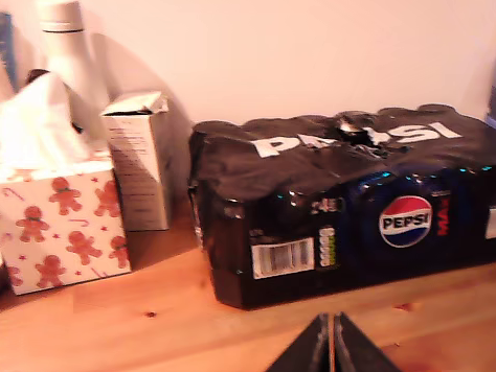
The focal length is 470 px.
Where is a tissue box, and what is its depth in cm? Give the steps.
Pixel: (54, 219)
Edge pixels: (45, 170), (68, 283)
Apparent size = sqrt((68 - 45)^2 + (283 - 170)^2) = 115 px
Actual size: about 12.2 cm
Distance = focal length * actual size / apparent size = 470 * 12.2 / 115 = 49.9 cm
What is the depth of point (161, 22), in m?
0.580
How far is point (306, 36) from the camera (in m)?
0.642
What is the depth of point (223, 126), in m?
0.597
